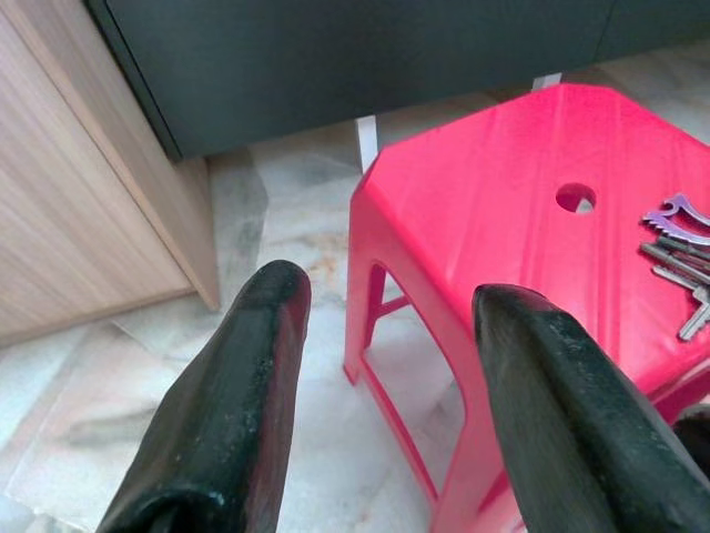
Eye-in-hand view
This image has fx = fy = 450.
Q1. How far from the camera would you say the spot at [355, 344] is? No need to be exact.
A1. The distance between the lens and the spot at [355, 344] is 62 cm.

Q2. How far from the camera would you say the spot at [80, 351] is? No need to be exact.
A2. The distance between the lens and the spot at [80, 351] is 82 cm.

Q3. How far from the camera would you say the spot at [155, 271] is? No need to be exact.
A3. The distance between the lens and the spot at [155, 271] is 72 cm.

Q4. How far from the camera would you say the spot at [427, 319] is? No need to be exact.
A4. The distance between the lens and the spot at [427, 319] is 34 cm.

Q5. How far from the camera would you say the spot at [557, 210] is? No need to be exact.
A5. The distance between the lens and the spot at [557, 210] is 34 cm.

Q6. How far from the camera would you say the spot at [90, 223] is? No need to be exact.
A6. The distance between the lens and the spot at [90, 223] is 62 cm.

